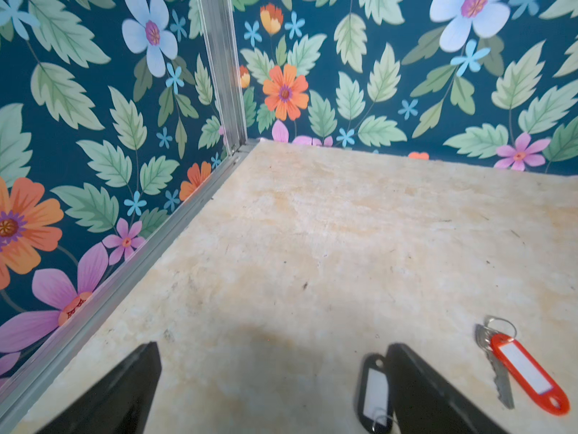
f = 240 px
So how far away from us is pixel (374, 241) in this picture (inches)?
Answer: 10.9
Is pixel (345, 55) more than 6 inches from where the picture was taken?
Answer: Yes
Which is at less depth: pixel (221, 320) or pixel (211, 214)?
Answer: pixel (221, 320)
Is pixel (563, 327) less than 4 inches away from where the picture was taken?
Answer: No
